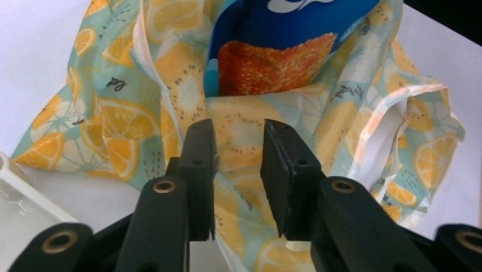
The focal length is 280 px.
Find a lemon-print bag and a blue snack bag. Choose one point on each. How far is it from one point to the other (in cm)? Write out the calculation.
Lemon-print bag: at (107, 128), depth ≈ 14.9 cm
Blue snack bag: at (291, 14), depth ≈ 11.2 cm
Difference across the image ≈ 10.0 cm
Depth difference = 14.9 − 11.2 = 3.7 cm
Total distance = √(difference across the image² + depth difference²) = √(10.0² + 3.7²) = 10.7 cm
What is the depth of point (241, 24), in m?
0.118
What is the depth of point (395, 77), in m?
0.203
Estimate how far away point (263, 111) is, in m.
0.156
